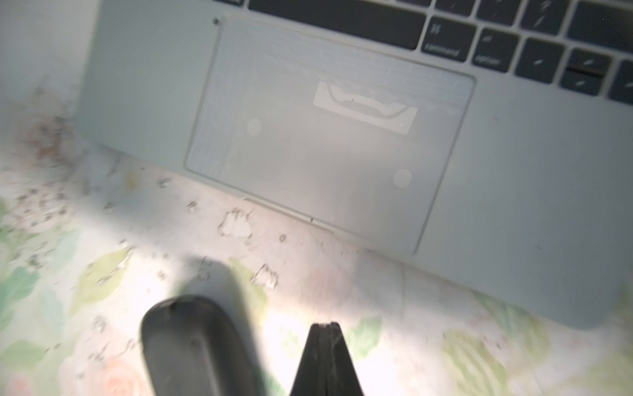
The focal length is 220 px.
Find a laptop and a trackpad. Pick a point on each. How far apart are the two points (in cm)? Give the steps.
Laptop: pixel (429, 125), depth ≈ 11.4 cm
Trackpad: pixel (328, 122), depth ≈ 12.3 cm
Gap across the image ≈ 5.2 cm
Depth gap = 12.3 - 11.4 = 0.9 cm
Total distance = sqrt(gap across the image^2 + depth gap^2) = sqrt(5.2^2 + 0.9^2) = 5.3 cm
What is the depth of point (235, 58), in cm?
13.2
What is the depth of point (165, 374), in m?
0.125
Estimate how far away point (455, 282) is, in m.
0.117
